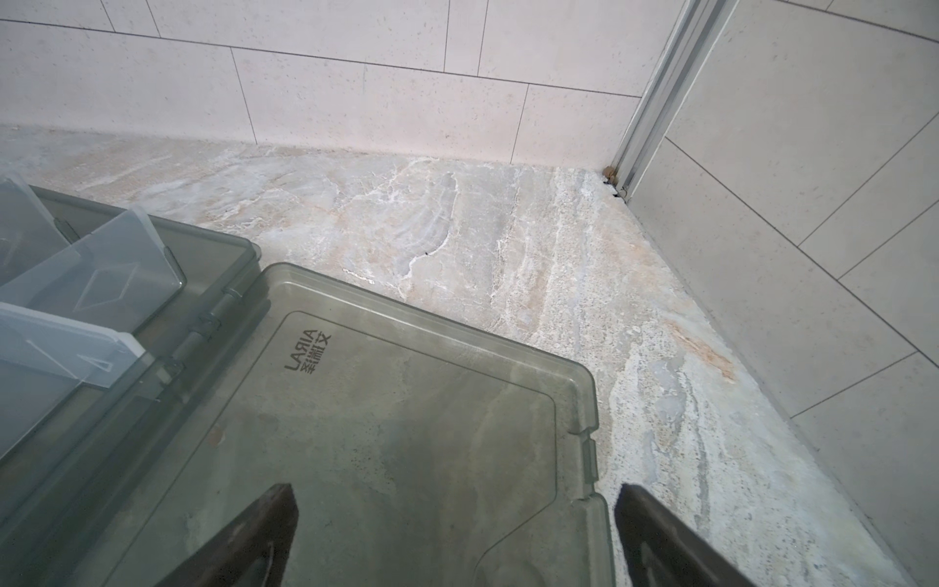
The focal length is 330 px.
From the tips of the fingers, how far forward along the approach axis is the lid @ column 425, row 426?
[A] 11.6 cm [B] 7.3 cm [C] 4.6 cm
[B]
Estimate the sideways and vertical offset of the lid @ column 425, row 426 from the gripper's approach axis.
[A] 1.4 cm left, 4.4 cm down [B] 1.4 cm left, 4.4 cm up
[A]
